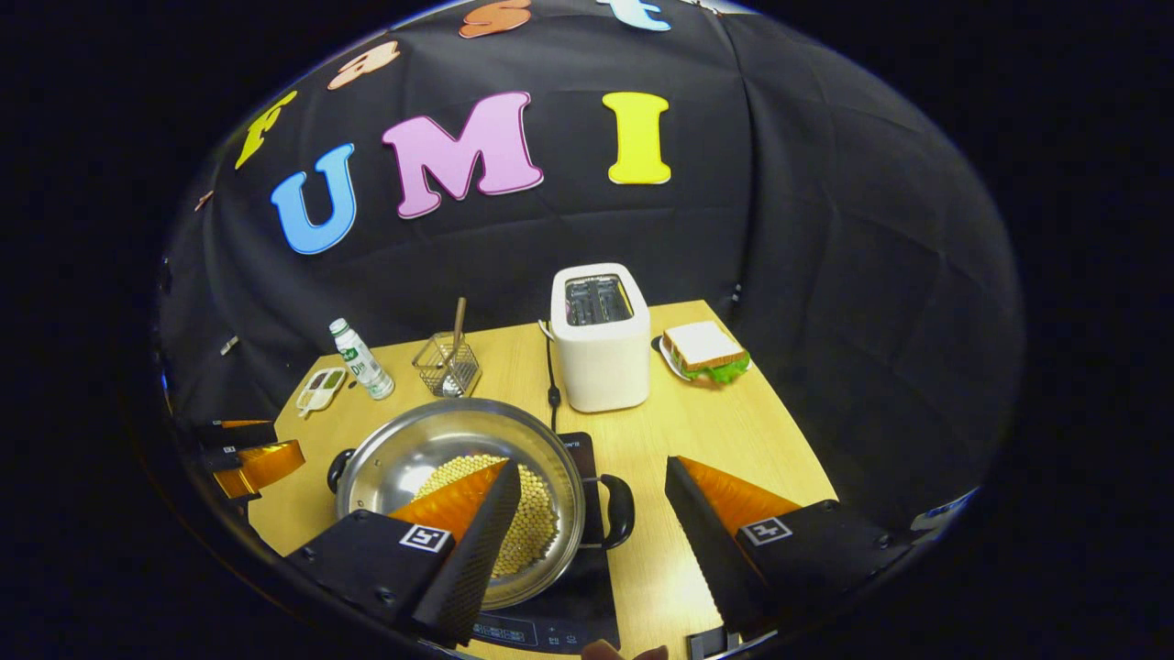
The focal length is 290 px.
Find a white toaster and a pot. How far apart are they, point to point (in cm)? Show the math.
White toaster: at (601, 322), depth ≈ 39.0 cm
Pot: at (459, 427), depth ≈ 31.2 cm
Difference across the image ≈ 22.3 cm
Depth difference = 39.0 - 31.2 = 7.8 cm
Total distance = √(difference across the image² + depth difference²) = √(22.3² + 7.8²) = 23.6 cm
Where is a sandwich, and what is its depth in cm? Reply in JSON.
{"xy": [707, 354], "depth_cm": 46.1}
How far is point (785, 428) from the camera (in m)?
0.361
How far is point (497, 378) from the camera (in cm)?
56.3
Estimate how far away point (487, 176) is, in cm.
60.4
